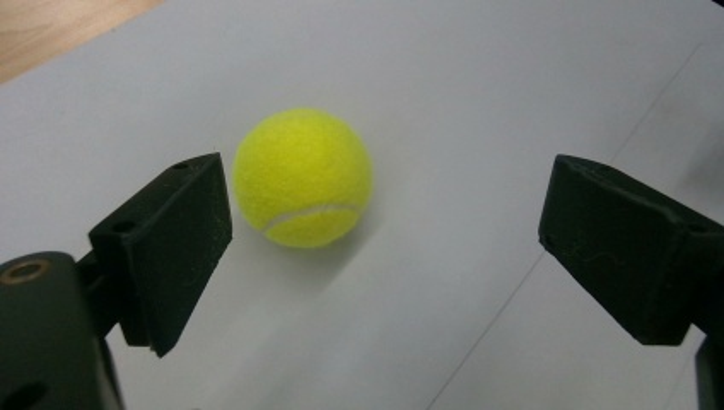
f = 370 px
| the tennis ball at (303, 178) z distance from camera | 15.1 cm |
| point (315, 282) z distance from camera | 19.4 cm |
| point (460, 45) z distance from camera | 27.3 cm |
